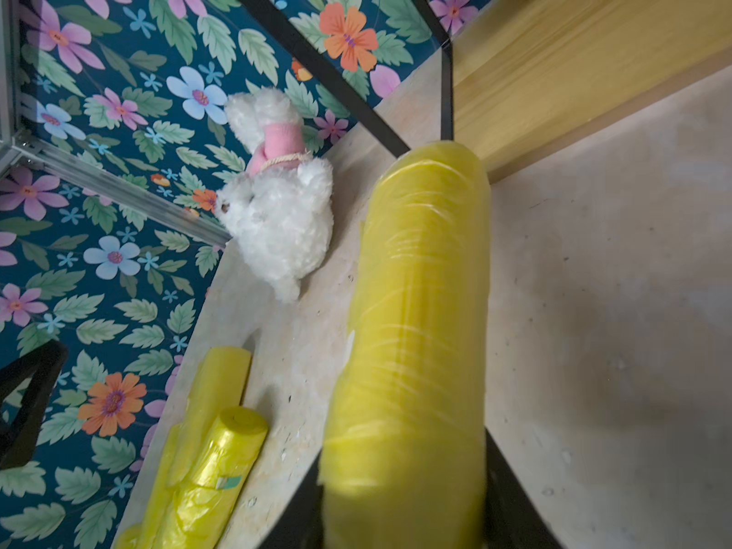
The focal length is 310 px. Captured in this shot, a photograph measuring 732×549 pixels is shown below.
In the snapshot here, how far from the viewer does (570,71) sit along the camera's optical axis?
183 millimetres

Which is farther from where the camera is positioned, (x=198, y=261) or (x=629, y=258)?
(x=198, y=261)

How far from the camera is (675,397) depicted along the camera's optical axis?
0.341 ft

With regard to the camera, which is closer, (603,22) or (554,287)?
(554,287)

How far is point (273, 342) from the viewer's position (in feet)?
1.278

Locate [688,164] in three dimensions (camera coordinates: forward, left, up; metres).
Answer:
(0.124, -0.148, 0.047)

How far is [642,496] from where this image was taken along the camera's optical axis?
103mm

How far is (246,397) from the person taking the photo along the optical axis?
38.6 cm

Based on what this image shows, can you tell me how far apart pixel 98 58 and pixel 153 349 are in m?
0.506

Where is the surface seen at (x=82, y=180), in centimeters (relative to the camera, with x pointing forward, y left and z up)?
(69.0, 56.9, 18.0)

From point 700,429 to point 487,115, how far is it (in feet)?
0.711

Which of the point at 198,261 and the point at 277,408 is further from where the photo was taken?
the point at 198,261

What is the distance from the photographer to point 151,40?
460 mm

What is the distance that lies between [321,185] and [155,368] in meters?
0.638

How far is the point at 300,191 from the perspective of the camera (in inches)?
12.24

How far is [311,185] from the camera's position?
0.303 meters

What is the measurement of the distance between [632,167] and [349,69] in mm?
407

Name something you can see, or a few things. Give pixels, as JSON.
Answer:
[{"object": "roll", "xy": [416, 309]}]
